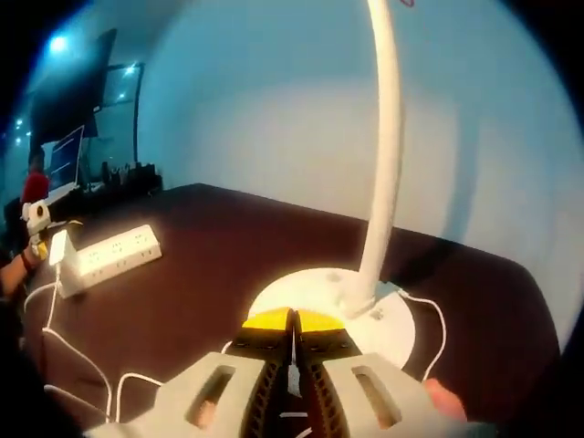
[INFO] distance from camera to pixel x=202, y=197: 56.2 cm
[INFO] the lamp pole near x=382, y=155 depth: 10.7 cm
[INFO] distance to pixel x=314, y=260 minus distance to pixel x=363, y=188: -13.5 cm
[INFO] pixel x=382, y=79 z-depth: 8.7 cm
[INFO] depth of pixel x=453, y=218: 28.5 cm
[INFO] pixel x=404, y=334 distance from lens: 11.9 cm
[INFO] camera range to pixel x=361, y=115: 34.0 cm
